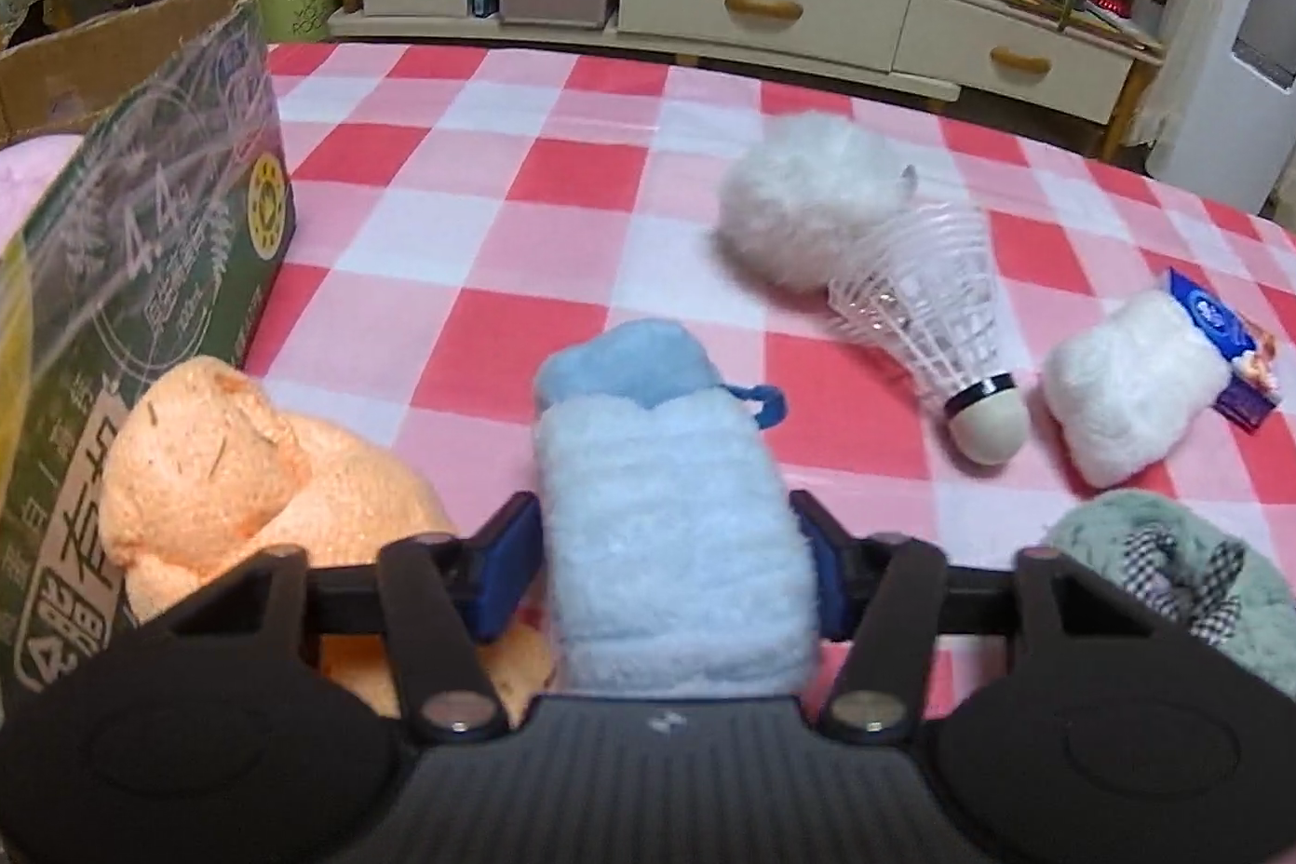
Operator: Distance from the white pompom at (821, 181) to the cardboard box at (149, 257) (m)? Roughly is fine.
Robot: ~0.19 m
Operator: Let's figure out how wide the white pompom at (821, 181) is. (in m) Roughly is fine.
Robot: ~0.04 m
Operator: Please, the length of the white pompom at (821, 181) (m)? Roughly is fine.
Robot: ~0.06 m
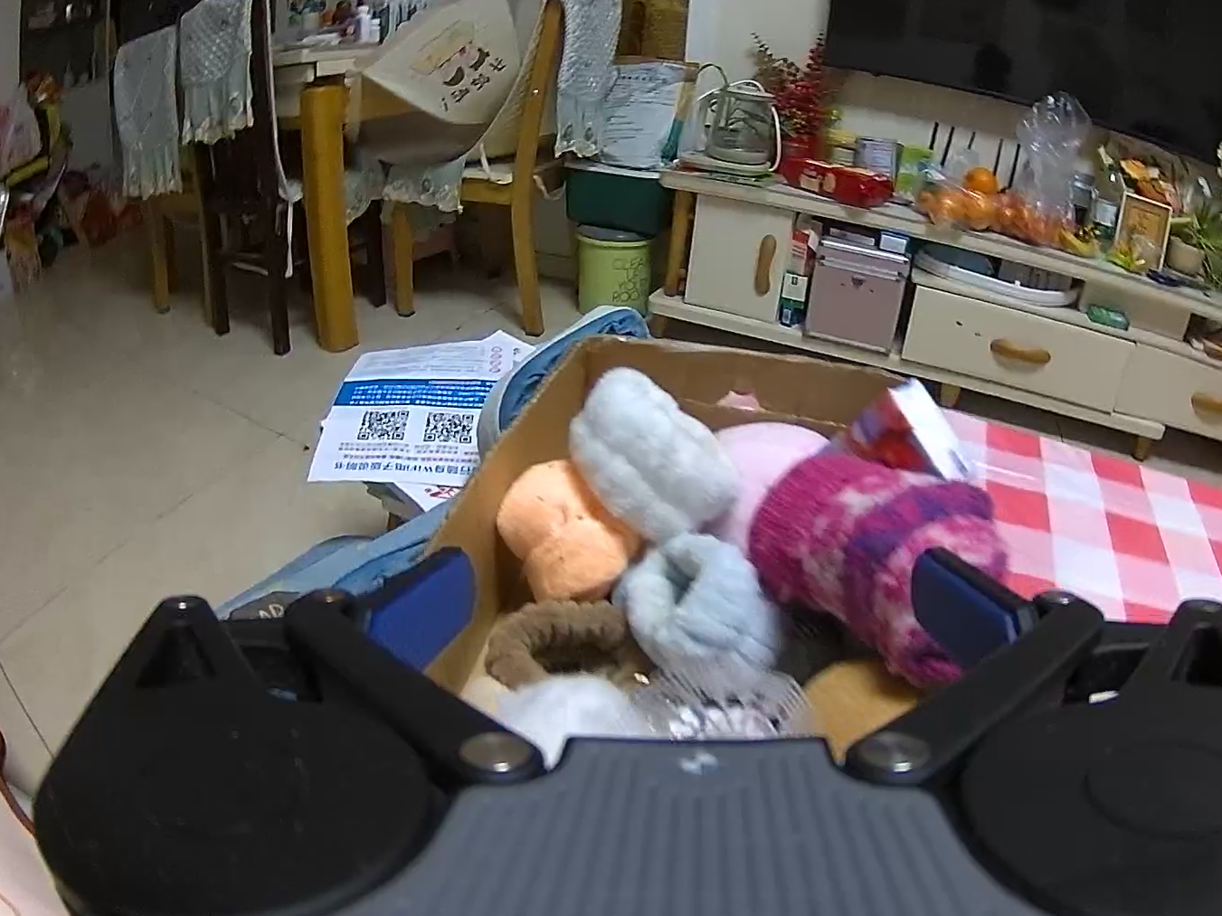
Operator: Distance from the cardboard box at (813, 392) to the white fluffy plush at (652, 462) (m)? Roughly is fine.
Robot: ~0.15 m
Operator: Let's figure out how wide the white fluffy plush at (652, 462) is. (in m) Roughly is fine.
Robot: ~0.05 m
